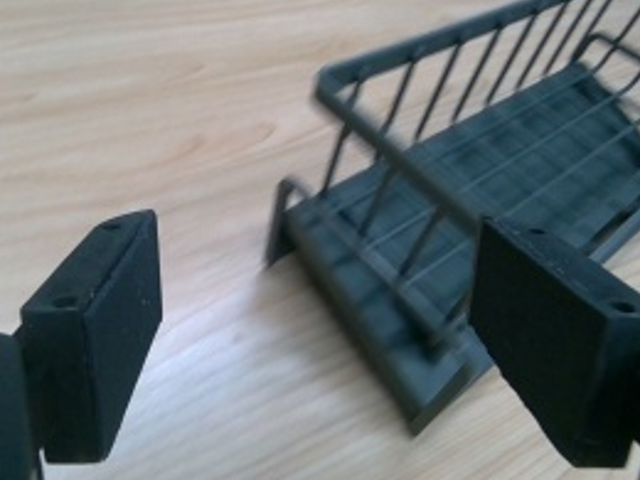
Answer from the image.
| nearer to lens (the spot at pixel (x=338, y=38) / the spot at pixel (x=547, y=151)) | The spot at pixel (x=547, y=151). |
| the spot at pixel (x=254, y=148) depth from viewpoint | 11 in. |
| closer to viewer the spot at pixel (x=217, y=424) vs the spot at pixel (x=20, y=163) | The spot at pixel (x=217, y=424). |
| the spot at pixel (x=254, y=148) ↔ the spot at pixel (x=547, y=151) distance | 6 in. |
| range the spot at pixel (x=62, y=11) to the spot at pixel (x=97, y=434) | 13 in. |
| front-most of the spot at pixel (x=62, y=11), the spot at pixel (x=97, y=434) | The spot at pixel (x=97, y=434). |
